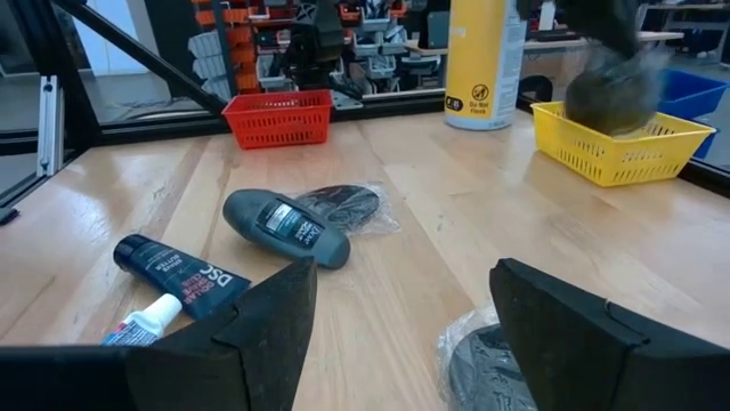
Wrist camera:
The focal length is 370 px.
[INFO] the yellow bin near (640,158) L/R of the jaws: right
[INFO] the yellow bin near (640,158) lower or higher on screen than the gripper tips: higher
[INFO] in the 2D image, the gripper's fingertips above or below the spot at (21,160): below
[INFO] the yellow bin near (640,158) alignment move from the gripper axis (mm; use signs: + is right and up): (263, -28)
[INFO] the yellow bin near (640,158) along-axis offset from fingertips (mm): 267
